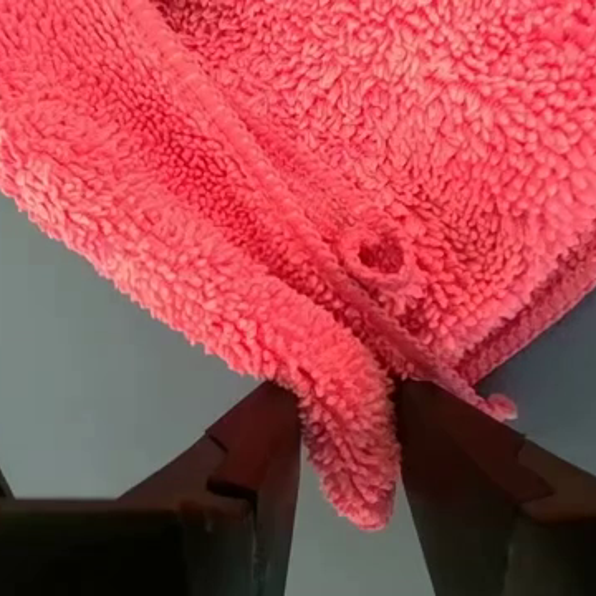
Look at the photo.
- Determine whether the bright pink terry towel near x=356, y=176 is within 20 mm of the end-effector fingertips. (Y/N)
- N
